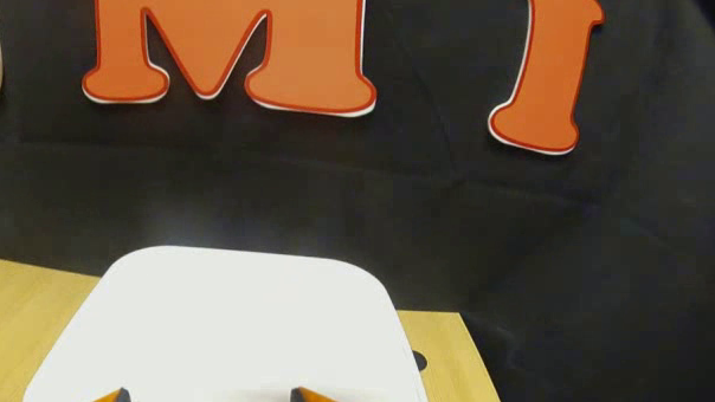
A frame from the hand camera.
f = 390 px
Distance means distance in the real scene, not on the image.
(1) how far pixel column 94, row 1 from pixel column 6, row 305
Solution: 21.6 inches
(2) Can you tell how far pixel column 94, row 1 is from the camera?
Solution: 11.0 inches
(3) Depth of pixel column 475, row 83 from the viewer?
Solution: 15.5 inches
(4) what's the real distance pixel column 220, row 128 to pixel column 308, row 4
Solution: 7.2 inches
(5) What depth would a depth sensor at the camera report for pixel column 87, row 219?
Solution: 17.2 inches
(6) Need depth of pixel column 220, row 128 from the camera.
Solution: 15.3 inches
(7) Which is closest to the camera between pixel column 466, row 248 and pixel column 308, row 4?
Solution: pixel column 308, row 4
